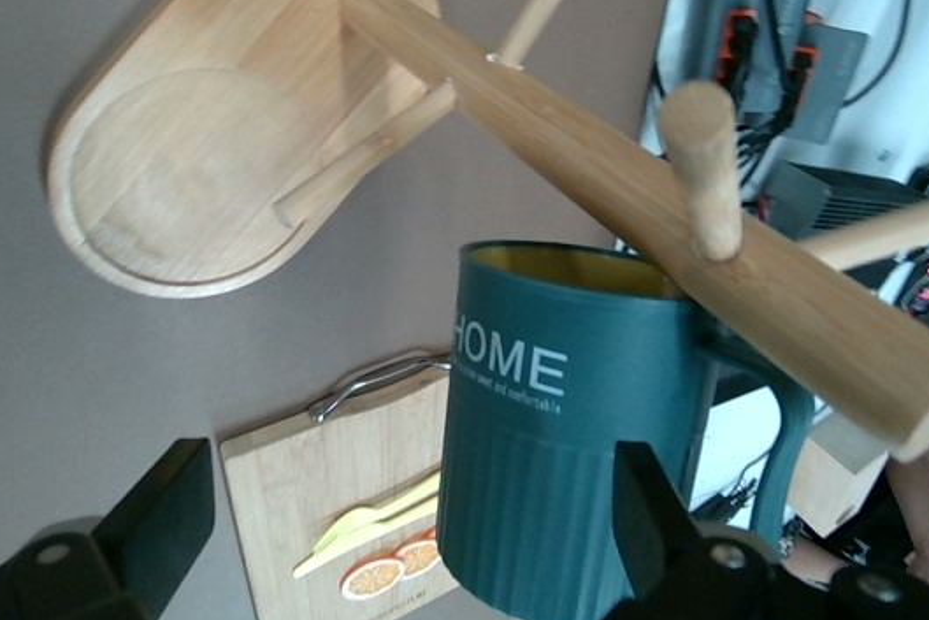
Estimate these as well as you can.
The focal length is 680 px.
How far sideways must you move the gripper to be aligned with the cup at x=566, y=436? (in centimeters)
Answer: Right by 3.9 centimeters.
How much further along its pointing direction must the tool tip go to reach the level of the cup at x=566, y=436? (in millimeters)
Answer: 14 millimeters.
